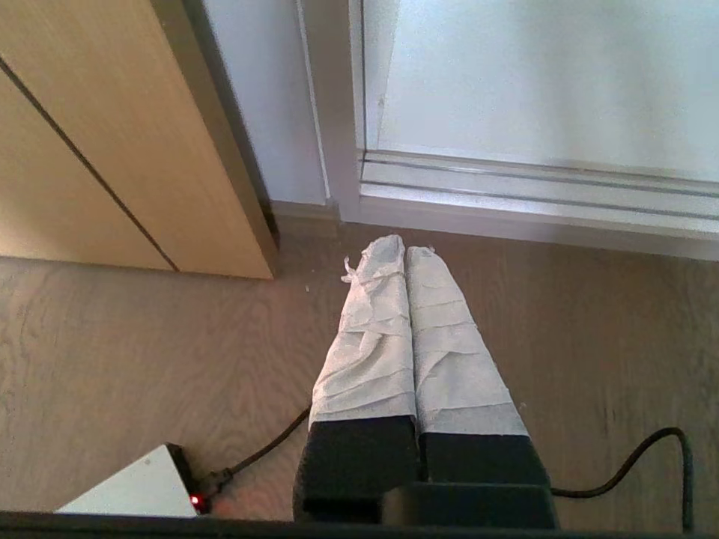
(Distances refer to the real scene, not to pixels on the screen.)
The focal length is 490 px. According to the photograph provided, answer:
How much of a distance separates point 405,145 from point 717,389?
0.579 m

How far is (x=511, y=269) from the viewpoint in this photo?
30.46 inches

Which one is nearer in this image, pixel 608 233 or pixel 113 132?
pixel 113 132

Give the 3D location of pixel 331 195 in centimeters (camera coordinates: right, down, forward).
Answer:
(-4.3, -11.1, 73.5)

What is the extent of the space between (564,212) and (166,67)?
59.8 cm

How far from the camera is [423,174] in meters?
0.774

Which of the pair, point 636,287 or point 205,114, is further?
point 636,287

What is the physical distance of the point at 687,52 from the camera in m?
0.863

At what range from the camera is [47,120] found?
0.423 meters

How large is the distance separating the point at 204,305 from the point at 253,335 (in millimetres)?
91

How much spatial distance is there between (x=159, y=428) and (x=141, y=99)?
0.459 meters

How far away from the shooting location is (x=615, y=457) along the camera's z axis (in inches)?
25.76

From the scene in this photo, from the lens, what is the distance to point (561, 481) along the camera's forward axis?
25.26 inches

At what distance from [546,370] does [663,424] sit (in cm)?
16.7

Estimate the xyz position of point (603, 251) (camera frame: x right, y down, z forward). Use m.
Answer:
(0.389, -0.030, 0.786)

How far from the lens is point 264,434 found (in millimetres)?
661

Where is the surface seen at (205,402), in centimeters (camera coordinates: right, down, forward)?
(-21.6, 18.5, 67.8)

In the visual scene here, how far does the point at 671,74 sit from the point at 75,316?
1.053 metres

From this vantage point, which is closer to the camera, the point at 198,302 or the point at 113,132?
the point at 113,132

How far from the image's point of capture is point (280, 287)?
755mm

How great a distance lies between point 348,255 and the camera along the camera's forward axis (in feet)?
2.575
